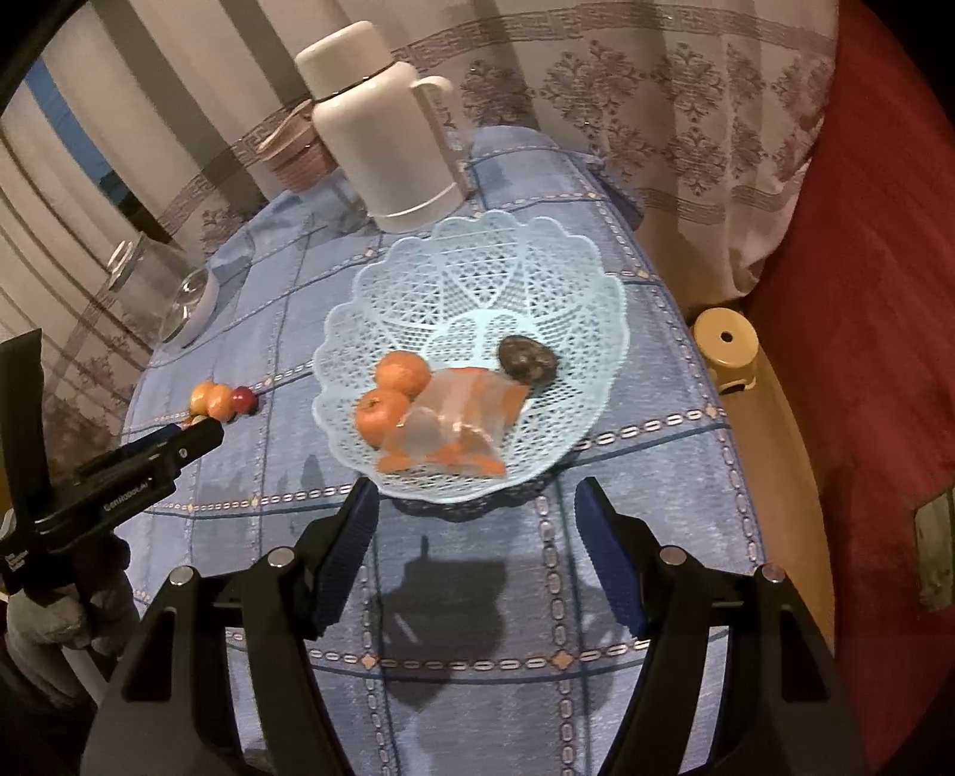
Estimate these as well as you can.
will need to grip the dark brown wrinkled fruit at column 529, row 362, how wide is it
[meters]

0.041 meters

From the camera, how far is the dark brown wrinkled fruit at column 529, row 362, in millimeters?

223 millimeters

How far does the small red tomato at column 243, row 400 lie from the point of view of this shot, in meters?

0.322 meters

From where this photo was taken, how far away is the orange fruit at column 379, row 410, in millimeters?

220 millimeters

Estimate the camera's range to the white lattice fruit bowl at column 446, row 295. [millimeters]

299 millimeters

